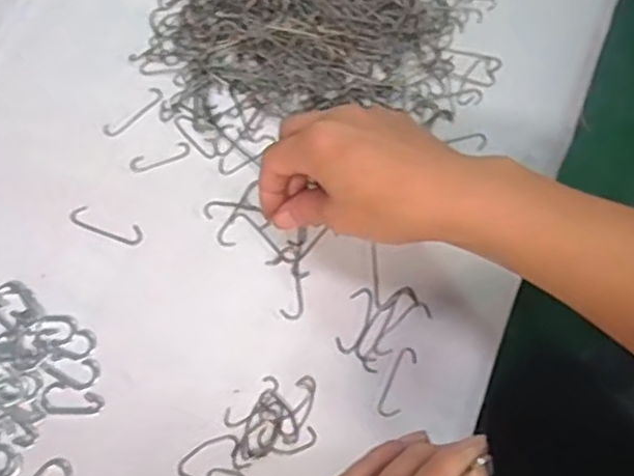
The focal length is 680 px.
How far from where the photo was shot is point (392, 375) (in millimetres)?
381

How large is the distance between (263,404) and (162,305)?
0.088 metres

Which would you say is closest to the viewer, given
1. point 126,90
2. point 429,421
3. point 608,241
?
point 608,241

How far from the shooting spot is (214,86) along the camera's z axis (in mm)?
464

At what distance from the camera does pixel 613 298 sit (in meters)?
0.290

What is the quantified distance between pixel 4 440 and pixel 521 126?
0.364 m

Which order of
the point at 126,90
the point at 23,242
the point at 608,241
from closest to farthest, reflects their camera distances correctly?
1. the point at 608,241
2. the point at 23,242
3. the point at 126,90

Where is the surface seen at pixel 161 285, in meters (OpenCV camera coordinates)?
(-0.095, 0.029, 0.414)

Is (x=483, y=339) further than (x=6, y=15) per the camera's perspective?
No

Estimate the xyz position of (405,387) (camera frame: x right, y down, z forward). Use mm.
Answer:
(50, 84, 377)

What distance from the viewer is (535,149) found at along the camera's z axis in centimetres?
43.5

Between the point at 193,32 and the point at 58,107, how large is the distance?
104 millimetres

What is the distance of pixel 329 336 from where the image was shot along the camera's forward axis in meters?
0.393

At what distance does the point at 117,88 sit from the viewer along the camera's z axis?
1.549 ft

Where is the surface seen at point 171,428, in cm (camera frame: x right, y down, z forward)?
(-8.2, 10.7, 37.6)

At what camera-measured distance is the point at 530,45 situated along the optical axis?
471 mm

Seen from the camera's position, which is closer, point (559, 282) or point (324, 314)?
point (559, 282)

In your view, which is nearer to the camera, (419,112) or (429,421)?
(429,421)

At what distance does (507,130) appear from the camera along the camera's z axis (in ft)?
1.446

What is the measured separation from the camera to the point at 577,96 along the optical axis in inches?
17.84

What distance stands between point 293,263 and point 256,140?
0.089 metres

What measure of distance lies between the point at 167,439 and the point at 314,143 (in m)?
0.182

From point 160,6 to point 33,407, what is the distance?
0.286m
